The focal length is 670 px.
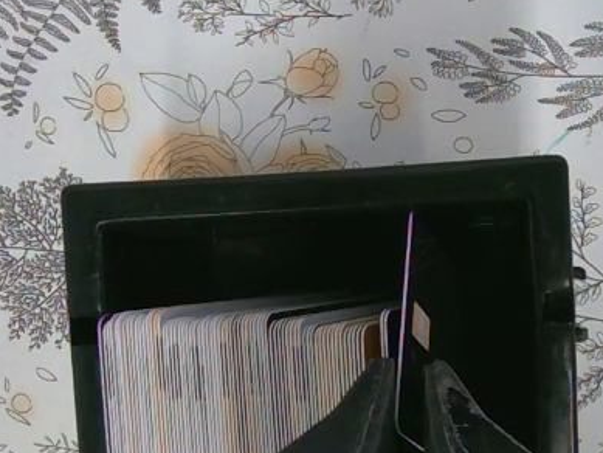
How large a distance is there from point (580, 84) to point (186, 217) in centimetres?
14.2

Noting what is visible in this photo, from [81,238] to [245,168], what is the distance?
0.084m

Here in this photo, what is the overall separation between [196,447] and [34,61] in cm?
16.3

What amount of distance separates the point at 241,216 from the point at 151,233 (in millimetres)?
25

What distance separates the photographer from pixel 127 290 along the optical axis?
17.2cm

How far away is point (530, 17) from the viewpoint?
22.6 centimetres

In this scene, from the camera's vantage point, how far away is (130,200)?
167mm

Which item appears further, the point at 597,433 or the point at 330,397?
the point at 597,433

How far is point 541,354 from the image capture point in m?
0.146

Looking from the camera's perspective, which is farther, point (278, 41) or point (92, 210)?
point (278, 41)

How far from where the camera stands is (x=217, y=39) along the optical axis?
24.7 centimetres

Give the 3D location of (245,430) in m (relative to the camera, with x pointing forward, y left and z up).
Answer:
(0.157, 0.013, -0.048)

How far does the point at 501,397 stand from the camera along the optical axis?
0.165 m

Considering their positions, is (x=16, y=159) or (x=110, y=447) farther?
(x=16, y=159)

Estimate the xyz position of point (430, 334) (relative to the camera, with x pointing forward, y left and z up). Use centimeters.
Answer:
(15.7, -3.1, -2.6)

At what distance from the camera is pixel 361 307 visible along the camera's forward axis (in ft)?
0.521

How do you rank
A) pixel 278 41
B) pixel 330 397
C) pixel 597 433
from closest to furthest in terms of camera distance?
pixel 330 397
pixel 597 433
pixel 278 41

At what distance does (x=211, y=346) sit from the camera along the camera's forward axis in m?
0.159

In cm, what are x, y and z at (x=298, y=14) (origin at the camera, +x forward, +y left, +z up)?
(24.2, 0.0, 7.2)

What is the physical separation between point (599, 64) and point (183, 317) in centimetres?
16.0

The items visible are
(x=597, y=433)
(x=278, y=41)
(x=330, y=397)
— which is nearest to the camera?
(x=330, y=397)

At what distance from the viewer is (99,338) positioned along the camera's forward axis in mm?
165

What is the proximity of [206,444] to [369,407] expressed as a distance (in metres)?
0.064
